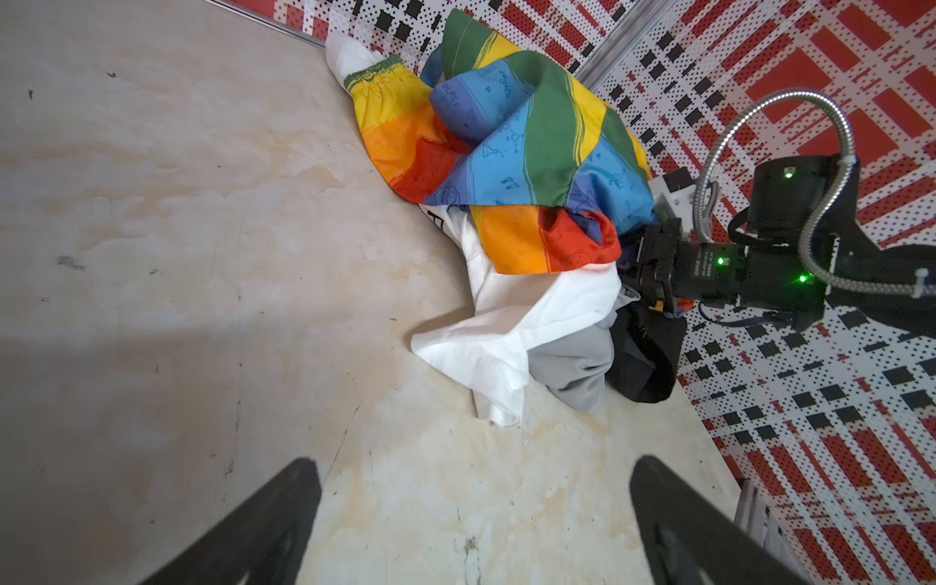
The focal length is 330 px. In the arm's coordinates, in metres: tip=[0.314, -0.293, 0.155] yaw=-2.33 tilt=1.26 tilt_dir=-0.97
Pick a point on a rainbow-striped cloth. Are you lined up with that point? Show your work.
Rainbow-striped cloth: pixel (532, 151)
Where the gripper would land if lowered vertically: (327, 541)
Gap right in the image ≈ 0.066 m
Gap up in the image ≈ 0.257 m
Image right, in the arm's axes = (cos(yaw), sin(yaw)) = (cos(-2.33), sin(-2.33)) = (-0.688, -0.725)
Image up, in the arm's axes = (-sin(yaw), cos(yaw)) = (0.725, -0.688)
Move = gap right × image right + gap up × image up = 0.066 × (-0.688, -0.725) + 0.257 × (0.725, -0.688) = (0.141, -0.225) m
Goal = tip + move = (0.314, -0.293) + (0.141, -0.225) = (0.455, -0.518) m
Distance to move = √(0.141² + (-0.225)²) = 0.266 m
Lined up (within 0.02 m)? 0.266 ≥ 0.02, so no
